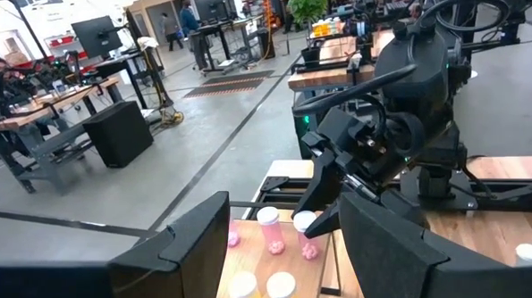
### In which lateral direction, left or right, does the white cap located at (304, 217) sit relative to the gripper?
right

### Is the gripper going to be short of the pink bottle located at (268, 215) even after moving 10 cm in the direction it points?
Yep.

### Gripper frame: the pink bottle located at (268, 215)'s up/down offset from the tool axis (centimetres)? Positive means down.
+13.2

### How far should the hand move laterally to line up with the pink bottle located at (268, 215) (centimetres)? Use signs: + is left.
+0.5

